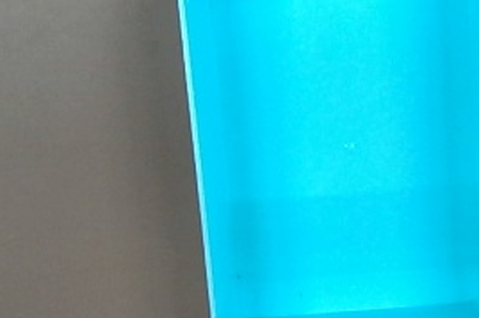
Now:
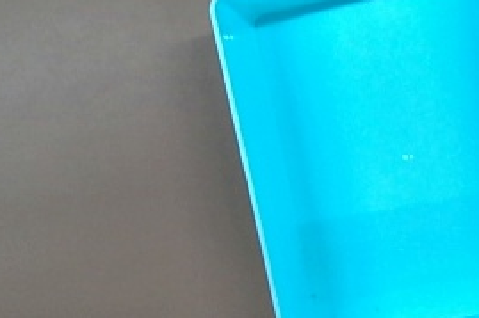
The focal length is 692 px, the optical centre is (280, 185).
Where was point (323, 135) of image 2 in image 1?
[266, 115]
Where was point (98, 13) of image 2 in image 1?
out of view
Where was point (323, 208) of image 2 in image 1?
[258, 189]
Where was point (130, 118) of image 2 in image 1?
[63, 72]
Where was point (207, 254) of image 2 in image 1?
[131, 225]
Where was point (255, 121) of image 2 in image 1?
[204, 91]
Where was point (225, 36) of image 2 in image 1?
out of view
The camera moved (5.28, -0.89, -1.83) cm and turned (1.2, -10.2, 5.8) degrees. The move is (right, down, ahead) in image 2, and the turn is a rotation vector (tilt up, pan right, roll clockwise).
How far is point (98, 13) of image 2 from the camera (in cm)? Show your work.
In image 1: out of view, so can't triangulate
Depth by eye ≈ 64.6 cm
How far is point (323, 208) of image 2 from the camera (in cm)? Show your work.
In image 1: (258, 189)
Lens distortion: small
Corrected for the turn = (258, 189) rotated by (-1.2, 10.2, -5.8) degrees = (383, 200)
Disparity in x = 383 − 323 = 60 px
Pixels from centre = 383 − 280 = 103 px
Depth = (focal length × move right − pixels from centre × move ahead) / disparity = (692 × 5.28 − 103 × (-1.83)) / 60 = (3653.76 − (-188.49)) / 60 = 3842.25 / 60 = 64.0 cm
